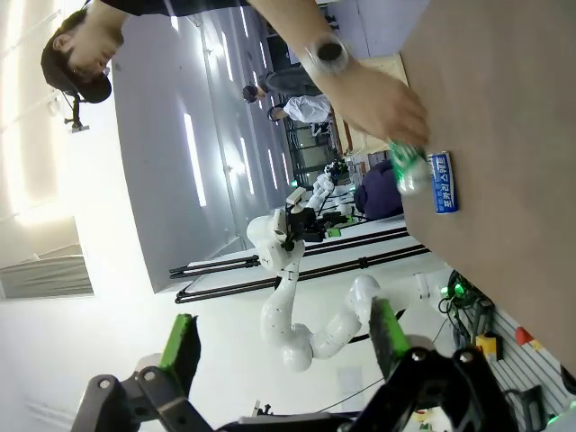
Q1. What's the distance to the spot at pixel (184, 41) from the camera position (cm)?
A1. 357.6 centimeters or so.

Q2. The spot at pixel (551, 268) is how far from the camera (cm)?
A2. Its depth is about 33.0 centimeters.

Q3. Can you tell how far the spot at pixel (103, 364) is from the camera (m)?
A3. It's about 2.378 meters away.

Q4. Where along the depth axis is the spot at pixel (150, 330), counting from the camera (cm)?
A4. The camera is 232.9 centimeters from the spot at pixel (150, 330).

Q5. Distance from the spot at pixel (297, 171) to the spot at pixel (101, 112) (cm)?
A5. Straight line: 476.0 centimeters.

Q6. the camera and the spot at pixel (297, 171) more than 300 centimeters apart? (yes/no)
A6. Yes.

